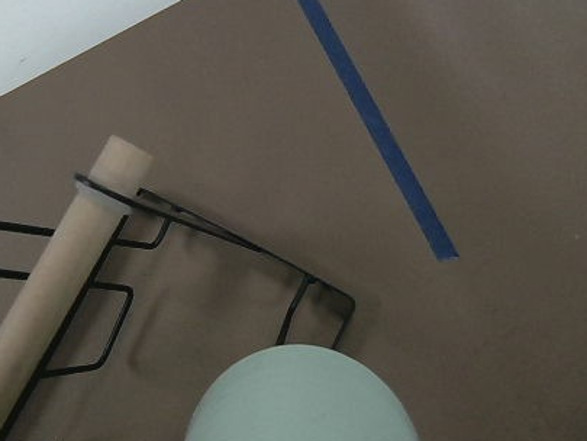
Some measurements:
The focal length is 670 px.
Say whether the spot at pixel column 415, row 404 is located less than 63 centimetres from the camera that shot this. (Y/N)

Y

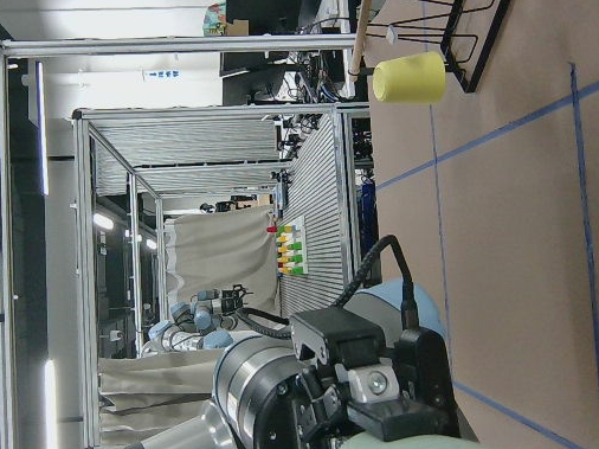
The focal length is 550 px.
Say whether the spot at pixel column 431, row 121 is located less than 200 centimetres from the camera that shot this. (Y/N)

Y

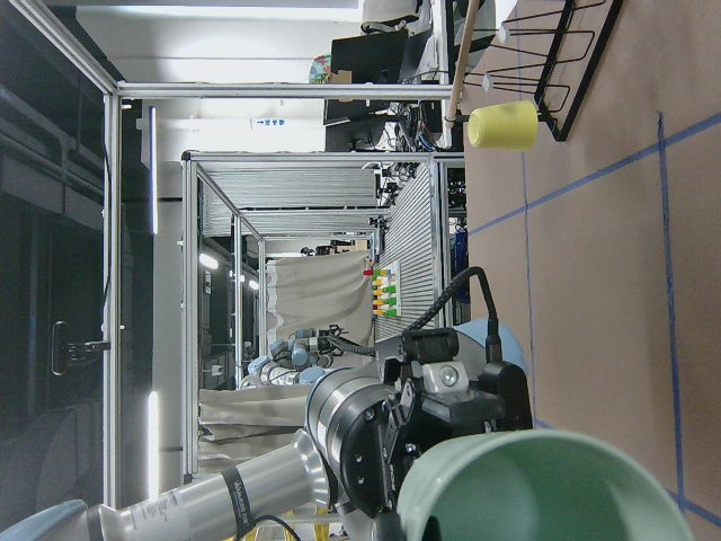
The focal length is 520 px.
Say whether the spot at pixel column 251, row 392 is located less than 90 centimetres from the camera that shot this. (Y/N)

N

